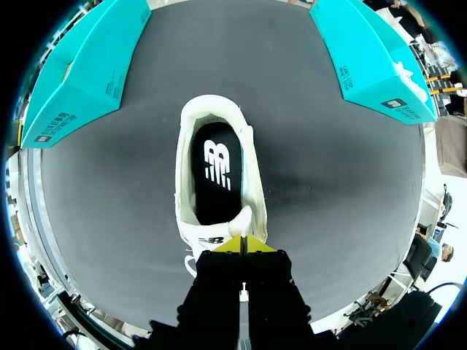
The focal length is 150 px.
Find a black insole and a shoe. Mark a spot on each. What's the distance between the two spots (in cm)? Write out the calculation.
Black insole: pixel (216, 149), depth ≈ 17.1 cm
Shoe: pixel (220, 197), depth ≈ 18.1 cm
Difference in the image plane ≈ 5.6 cm
Depth difference = 18.1 - 17.1 = 1.0 cm
Straight-line distance = sqrt(difference in the image plane^2 + depth difference^2) = sqrt(5.6^2 + 1.0^2) = 5.7 cm
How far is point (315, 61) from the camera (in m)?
0.21
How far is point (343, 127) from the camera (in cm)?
22.9
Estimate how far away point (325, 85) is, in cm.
21.6
